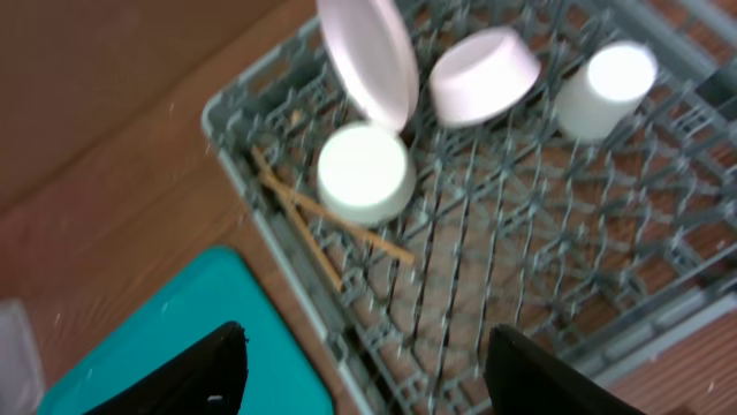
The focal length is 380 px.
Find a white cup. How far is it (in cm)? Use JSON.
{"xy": [607, 74], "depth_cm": 34.0}
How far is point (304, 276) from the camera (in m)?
0.427
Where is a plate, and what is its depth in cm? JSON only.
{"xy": [369, 58], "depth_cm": 44.8}
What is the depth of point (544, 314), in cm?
41.6
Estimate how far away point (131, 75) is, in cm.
57.9
